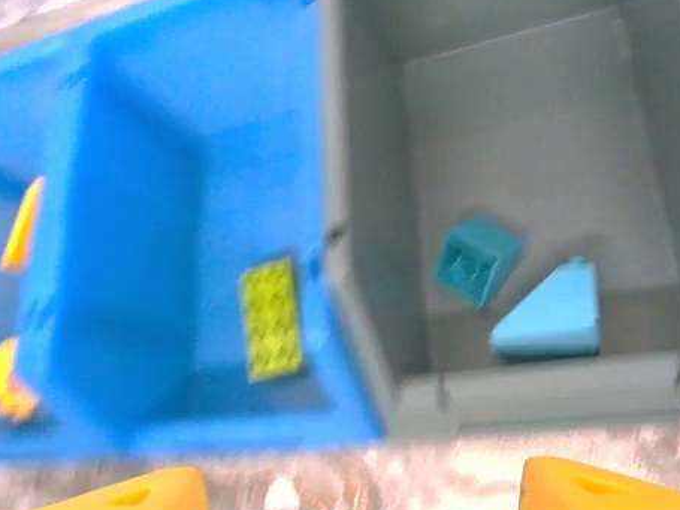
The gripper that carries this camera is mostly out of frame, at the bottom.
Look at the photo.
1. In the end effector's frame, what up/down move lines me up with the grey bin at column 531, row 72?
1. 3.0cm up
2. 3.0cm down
1.
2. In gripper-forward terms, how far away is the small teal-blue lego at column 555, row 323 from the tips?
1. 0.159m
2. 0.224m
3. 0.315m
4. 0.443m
1.
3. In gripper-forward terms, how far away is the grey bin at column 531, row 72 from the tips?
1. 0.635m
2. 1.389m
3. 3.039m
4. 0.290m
4.
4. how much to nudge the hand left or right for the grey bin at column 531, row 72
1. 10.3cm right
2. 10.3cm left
1.
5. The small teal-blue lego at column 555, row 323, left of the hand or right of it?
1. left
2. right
2.
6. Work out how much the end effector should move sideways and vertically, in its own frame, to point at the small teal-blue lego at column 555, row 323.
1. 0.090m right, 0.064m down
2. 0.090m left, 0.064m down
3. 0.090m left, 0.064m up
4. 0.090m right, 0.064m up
1.
